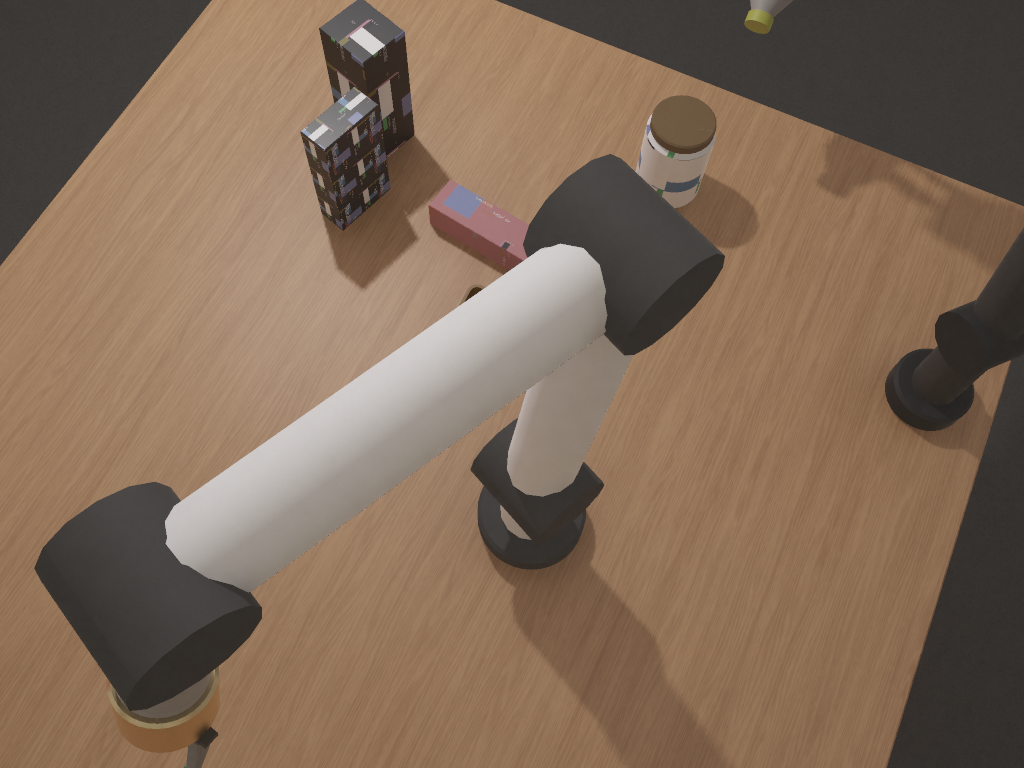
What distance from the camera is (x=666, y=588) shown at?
3.581 ft

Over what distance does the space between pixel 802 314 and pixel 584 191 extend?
67.7cm

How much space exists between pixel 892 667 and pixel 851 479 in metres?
0.209

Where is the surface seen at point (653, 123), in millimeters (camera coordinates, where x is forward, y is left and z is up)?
(1180, -166, 305)

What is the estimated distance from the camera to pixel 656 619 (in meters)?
1.078

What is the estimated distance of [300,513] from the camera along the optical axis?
22.95 inches

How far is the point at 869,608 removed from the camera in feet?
3.573

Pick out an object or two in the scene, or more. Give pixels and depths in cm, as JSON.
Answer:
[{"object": "jar", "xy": [677, 148], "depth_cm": 117.2}]

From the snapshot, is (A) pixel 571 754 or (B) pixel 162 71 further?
(B) pixel 162 71

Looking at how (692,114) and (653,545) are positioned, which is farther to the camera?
(692,114)

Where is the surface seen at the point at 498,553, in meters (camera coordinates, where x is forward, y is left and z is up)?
(1.075, 0.014, -0.181)

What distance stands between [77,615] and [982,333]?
84.9 cm

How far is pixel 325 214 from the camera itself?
4.132ft

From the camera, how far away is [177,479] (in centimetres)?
112.5

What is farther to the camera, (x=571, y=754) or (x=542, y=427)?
(x=571, y=754)

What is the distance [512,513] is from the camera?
3.166ft

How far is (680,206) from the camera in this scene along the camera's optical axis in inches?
50.34

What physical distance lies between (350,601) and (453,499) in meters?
0.157
